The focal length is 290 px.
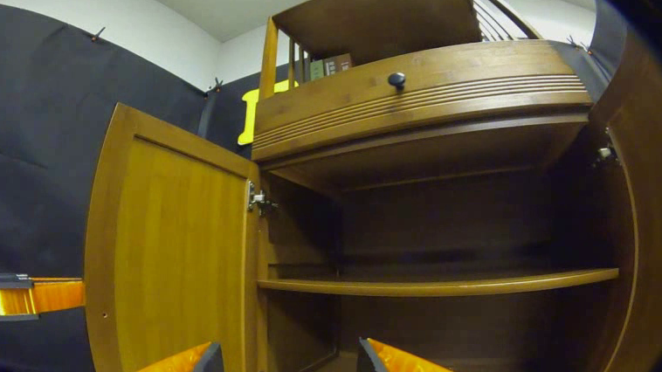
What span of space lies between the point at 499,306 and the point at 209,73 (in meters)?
2.255

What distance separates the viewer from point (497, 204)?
585 millimetres

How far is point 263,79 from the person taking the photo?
22.59 inches

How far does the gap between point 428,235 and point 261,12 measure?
7.089 feet

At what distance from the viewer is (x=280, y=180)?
0.533 m

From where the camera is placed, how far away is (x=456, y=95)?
338mm

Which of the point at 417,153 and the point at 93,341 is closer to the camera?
the point at 93,341

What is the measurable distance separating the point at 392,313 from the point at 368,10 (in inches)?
36.59

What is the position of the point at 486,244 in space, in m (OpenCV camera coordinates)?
(0.367, 0.138, 0.571)

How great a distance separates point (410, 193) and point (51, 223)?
39.92 inches

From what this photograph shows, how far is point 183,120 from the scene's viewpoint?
3.519 ft

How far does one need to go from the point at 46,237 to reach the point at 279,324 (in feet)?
2.346

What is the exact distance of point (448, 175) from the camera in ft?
1.909

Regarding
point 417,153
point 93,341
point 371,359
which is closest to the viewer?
point 371,359

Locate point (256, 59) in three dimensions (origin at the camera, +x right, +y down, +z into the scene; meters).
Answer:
(-0.479, -1.021, 1.737)

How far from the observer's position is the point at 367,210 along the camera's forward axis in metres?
0.727

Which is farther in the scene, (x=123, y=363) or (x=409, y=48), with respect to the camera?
(x=409, y=48)

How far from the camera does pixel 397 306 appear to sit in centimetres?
63.5

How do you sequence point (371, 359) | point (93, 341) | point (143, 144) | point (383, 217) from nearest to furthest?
1. point (371, 359)
2. point (93, 341)
3. point (143, 144)
4. point (383, 217)

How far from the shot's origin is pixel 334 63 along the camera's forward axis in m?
0.754

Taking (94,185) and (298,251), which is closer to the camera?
(94,185)

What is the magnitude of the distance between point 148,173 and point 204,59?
80.12 inches

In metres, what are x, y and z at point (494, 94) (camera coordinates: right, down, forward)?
(0.221, -0.142, 0.311)
